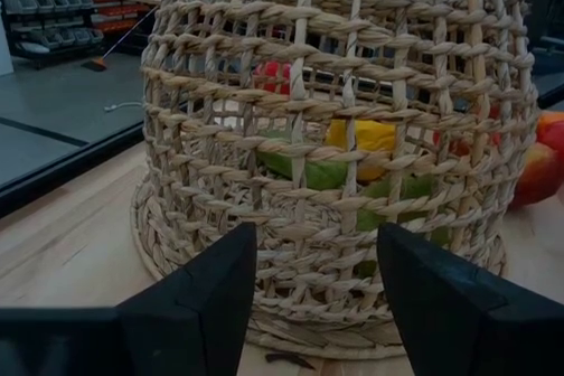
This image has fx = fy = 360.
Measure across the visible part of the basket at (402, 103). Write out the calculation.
Physical span: about 25.4 cm
Opposite edges: (148, 166), (523, 166)
Span in pixels = 523 - 148 = 375 px
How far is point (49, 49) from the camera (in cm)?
354.6
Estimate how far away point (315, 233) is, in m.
0.200
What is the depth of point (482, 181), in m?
0.212
